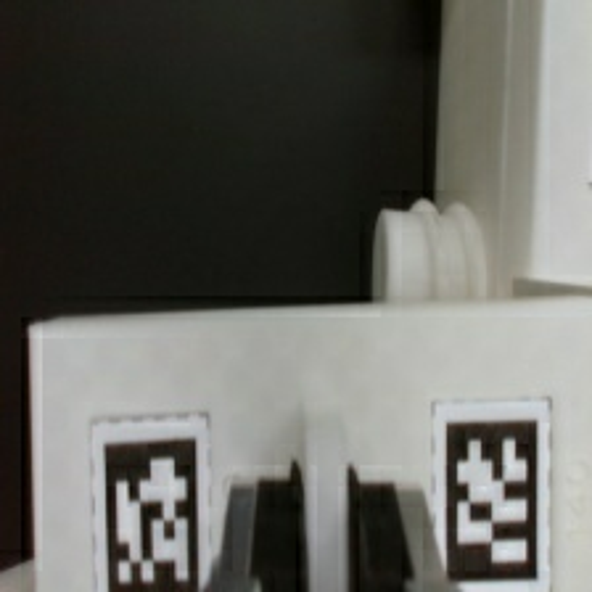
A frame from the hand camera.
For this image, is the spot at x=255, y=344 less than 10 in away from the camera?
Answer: yes
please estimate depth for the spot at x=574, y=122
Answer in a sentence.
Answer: The estimated depth of the spot at x=574, y=122 from the camera is 3.6 in.
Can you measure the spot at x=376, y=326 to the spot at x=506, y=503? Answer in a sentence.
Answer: The distance of the spot at x=376, y=326 from the spot at x=506, y=503 is about 1.6 in.
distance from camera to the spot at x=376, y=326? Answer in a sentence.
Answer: The camera sees the spot at x=376, y=326 at a depth of 4.1 in.
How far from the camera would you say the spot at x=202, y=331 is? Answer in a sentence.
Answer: The camera sees the spot at x=202, y=331 at a depth of 4.1 in.
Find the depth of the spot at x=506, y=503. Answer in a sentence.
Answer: By my estimate, the spot at x=506, y=503 is 4.2 in from the camera.
